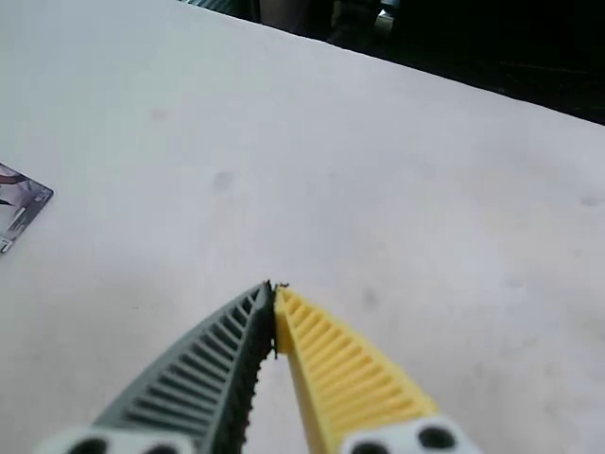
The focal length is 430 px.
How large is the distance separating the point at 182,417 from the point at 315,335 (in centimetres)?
4.0

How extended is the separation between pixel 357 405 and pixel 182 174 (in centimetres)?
24.8

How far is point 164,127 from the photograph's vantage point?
1.079 feet

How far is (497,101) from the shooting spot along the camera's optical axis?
0.39 meters

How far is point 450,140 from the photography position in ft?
1.18

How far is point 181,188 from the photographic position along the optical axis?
0.974 ft

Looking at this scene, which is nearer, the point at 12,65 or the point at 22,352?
the point at 22,352

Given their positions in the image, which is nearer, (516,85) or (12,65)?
(12,65)

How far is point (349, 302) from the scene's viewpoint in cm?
26.2

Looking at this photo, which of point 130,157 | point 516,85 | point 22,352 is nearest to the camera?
point 22,352

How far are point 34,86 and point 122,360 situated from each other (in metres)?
0.25

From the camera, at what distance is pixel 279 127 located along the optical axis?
13.52 inches

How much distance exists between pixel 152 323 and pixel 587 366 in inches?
10.08

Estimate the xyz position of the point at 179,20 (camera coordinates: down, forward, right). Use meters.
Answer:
(-0.197, 0.407, -0.117)

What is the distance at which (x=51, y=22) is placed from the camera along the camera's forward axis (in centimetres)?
39.5

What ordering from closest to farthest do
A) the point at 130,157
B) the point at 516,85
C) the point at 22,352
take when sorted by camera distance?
the point at 22,352, the point at 130,157, the point at 516,85

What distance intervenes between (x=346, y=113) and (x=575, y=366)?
243 millimetres

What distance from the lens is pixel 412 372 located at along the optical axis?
24.0 cm

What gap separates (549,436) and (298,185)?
21.3cm

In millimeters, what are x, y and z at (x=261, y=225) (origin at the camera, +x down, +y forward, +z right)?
(-2, 287, -28)

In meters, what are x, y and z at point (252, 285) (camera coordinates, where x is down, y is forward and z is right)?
(0.035, 0.260, -0.030)

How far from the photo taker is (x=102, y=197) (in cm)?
28.5

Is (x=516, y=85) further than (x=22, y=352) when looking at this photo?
Yes
